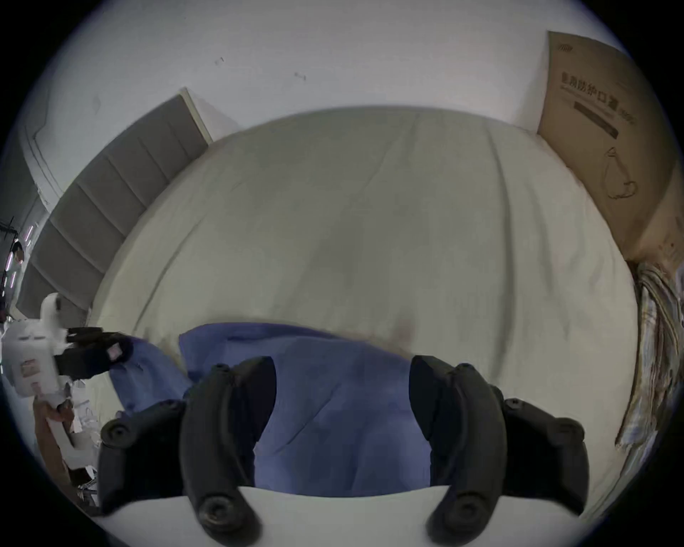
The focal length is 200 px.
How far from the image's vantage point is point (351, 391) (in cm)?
15.3

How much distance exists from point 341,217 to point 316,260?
0.220ft

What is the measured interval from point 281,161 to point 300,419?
1.409 feet

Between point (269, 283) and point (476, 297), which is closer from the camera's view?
point (476, 297)

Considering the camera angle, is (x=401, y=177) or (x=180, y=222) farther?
(x=180, y=222)

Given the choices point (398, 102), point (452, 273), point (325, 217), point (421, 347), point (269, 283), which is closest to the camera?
point (421, 347)

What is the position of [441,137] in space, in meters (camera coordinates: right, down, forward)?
(0.211, -0.288, 0.331)

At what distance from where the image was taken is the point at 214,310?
0.670ft

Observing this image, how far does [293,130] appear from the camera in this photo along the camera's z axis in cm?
47.0

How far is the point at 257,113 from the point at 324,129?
1.757 feet

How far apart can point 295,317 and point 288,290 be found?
3.0 centimetres

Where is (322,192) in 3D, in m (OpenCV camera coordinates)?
(-0.027, -0.117, 0.276)

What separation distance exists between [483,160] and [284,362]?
438 mm

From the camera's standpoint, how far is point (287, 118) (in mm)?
585

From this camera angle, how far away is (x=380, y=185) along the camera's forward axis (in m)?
0.265

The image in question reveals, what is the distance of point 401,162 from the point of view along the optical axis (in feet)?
0.952

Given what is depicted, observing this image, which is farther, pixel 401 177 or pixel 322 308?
pixel 401 177

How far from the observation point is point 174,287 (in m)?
0.240

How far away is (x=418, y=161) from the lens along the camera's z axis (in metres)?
0.287

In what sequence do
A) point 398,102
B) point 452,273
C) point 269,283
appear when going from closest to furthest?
1. point 452,273
2. point 269,283
3. point 398,102

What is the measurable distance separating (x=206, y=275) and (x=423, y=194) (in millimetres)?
312

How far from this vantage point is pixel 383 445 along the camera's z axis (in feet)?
0.373

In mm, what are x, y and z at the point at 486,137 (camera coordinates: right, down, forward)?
(342, -324, 326)
